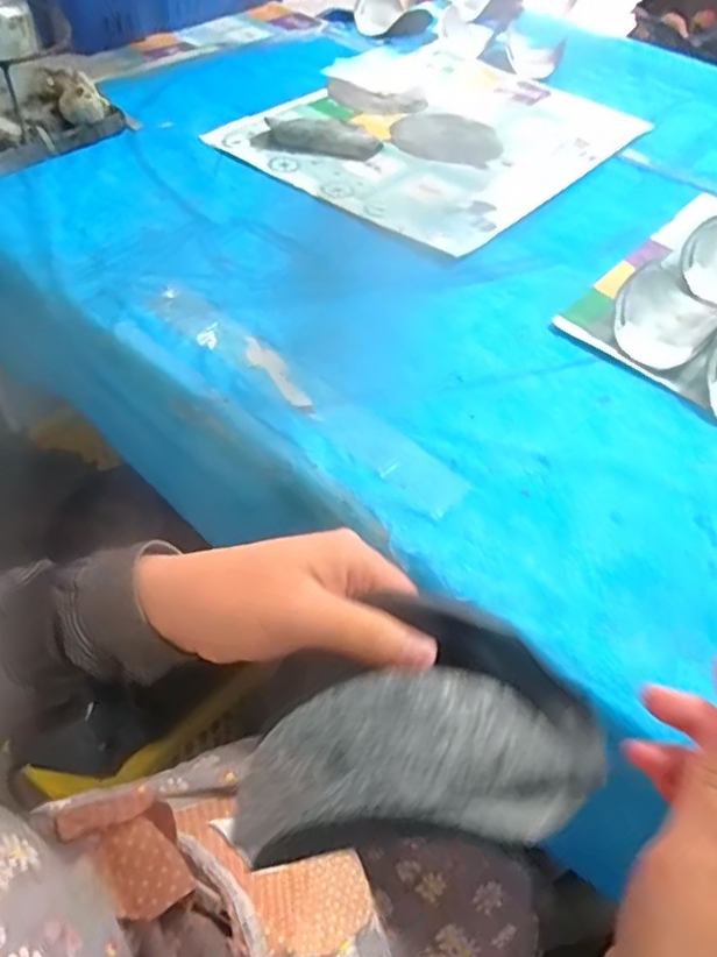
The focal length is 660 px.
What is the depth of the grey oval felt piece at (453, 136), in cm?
90.8
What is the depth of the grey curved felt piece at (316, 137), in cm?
84.7
